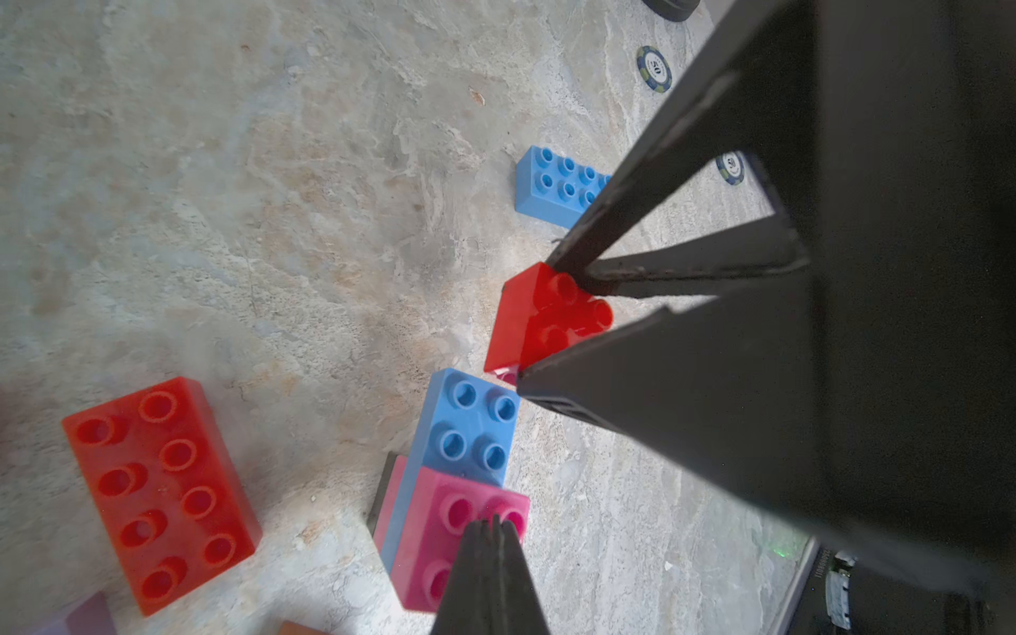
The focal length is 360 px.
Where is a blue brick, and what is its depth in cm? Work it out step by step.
Pixel: (559, 186)
Opposite edges: (543, 219), (569, 158)
Apparent size = sqrt((569 - 543)^2 + (219 - 158)^2) = 66 px
True size: about 3.7 cm
Depth = focal length * true size / apparent size = 360 * 3.7 / 66 = 20.2 cm
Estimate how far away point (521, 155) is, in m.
0.22
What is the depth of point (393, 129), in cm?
18.3
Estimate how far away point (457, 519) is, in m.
0.10
